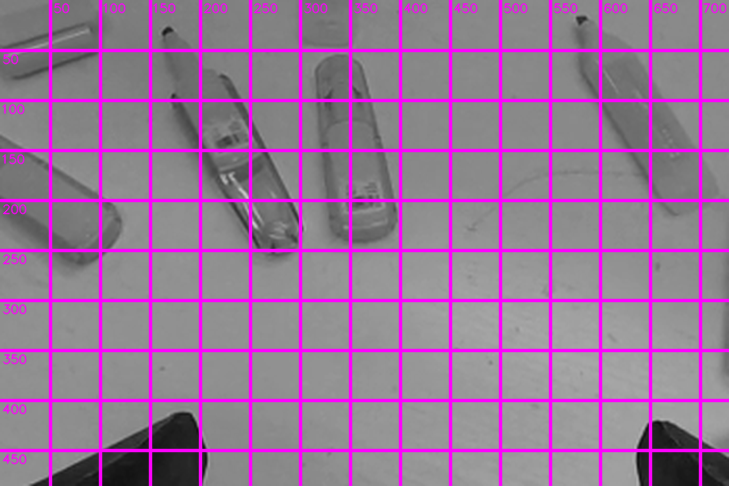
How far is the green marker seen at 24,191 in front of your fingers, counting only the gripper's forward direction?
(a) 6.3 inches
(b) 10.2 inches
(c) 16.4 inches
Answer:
a
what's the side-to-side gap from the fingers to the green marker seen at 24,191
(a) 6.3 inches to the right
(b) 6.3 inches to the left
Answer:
b
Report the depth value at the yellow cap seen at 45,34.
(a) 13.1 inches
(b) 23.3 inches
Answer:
a
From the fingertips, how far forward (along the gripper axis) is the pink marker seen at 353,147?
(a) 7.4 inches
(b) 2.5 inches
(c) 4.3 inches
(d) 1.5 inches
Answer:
a
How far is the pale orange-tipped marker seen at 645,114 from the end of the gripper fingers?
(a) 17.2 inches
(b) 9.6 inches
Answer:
b
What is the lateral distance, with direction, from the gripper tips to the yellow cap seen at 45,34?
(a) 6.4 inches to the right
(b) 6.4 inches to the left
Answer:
b
